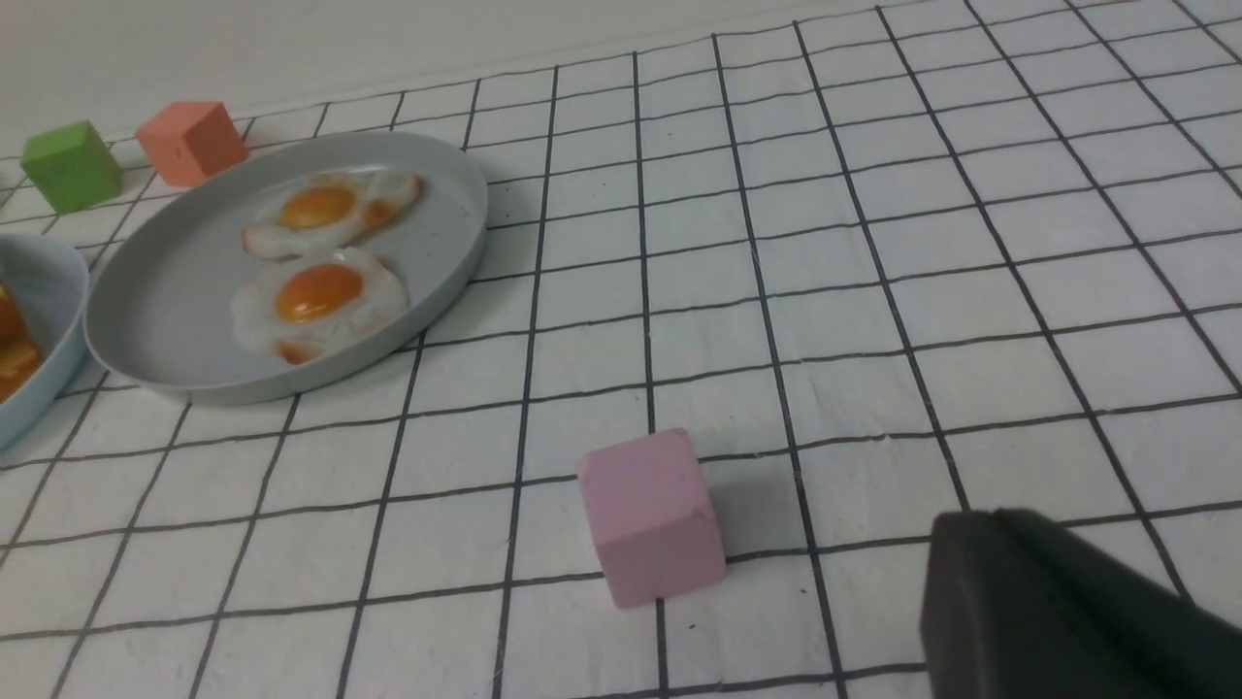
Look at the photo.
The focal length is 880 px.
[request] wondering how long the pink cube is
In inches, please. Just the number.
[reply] 1.8
